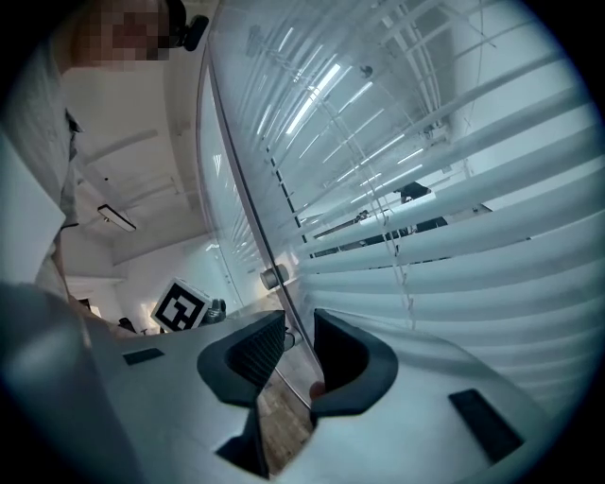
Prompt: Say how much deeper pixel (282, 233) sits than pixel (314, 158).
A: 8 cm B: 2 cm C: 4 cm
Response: A

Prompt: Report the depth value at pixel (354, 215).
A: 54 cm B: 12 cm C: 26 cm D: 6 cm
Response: B

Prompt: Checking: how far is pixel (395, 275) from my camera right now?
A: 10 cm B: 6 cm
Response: A

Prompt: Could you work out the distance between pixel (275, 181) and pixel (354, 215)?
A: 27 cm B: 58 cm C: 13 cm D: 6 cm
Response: C

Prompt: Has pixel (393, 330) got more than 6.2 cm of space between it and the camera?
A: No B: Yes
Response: B

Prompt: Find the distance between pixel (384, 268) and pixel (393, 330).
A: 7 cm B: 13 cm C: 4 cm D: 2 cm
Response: A

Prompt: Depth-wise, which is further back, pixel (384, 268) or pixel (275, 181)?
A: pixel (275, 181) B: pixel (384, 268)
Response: A

